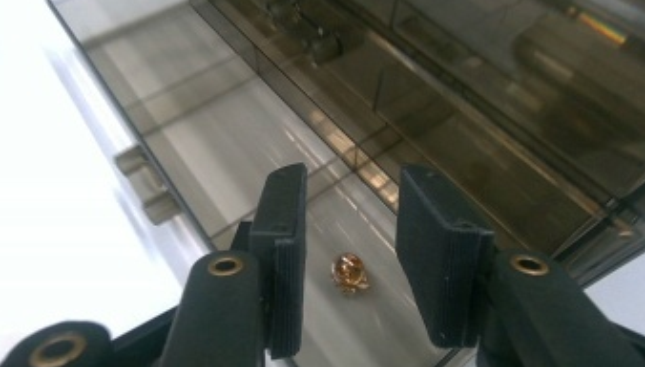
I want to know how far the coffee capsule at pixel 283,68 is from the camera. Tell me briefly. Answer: I can't see the coffee capsule here.
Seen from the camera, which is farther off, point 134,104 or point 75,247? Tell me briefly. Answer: For point 134,104 versus point 75,247, the deeper object is point 134,104.
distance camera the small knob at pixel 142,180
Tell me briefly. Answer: Looking through the camera, the small knob at pixel 142,180 is about 15.2 cm away.
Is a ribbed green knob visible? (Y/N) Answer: N
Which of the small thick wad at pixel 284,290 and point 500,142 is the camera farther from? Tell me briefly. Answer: No small thick wad in view, so I can't say.
